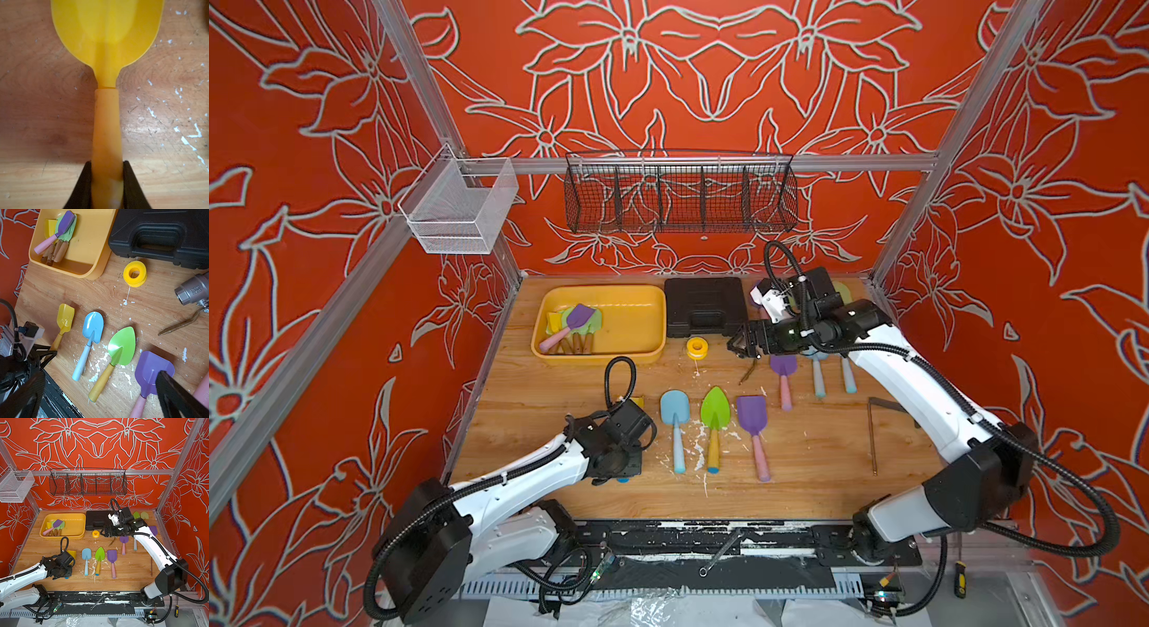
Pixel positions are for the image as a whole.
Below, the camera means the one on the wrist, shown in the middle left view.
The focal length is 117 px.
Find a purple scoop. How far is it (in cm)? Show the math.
Pixel: (146, 366)
Opposite edges: (141, 395), (160, 357)
Apparent span = √((160 - 141)² + (395 - 357)²) = 42 px
True span ≈ 9.9 cm
Depth = focal length × true span / apparent span = 117 × 9.9 / 42 = 27.6 cm
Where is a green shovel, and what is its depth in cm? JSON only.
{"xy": [121, 346], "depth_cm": 31.9}
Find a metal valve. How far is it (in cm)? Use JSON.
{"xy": [195, 290], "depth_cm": 22.2}
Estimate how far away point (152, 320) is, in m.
0.293
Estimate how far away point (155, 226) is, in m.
0.251
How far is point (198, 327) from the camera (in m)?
0.248
